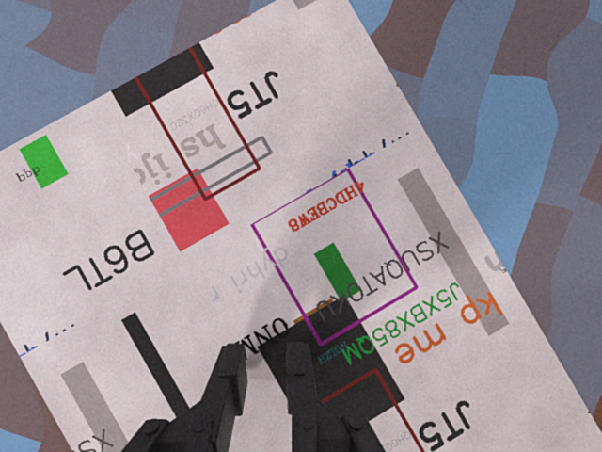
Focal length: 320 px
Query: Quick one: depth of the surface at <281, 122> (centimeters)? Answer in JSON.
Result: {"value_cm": 15}
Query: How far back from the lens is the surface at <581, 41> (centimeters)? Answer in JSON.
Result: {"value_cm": 15}
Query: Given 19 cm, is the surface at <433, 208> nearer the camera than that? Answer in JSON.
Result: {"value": true}
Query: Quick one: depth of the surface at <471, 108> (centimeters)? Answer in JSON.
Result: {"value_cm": 15}
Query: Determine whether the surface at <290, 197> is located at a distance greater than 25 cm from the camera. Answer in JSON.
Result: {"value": false}
